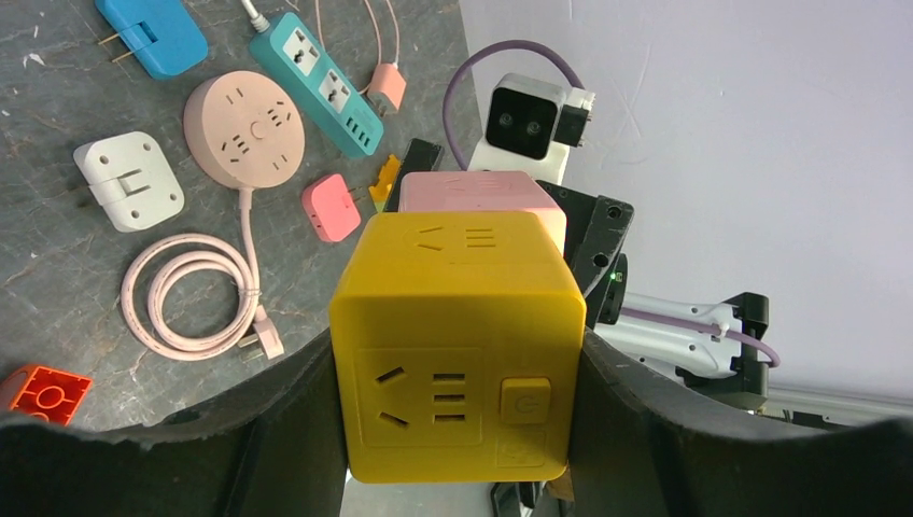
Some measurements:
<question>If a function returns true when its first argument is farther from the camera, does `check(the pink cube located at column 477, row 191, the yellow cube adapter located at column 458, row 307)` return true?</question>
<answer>yes</answer>
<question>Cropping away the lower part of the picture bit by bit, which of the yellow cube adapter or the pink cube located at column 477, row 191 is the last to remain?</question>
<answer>the pink cube</answer>
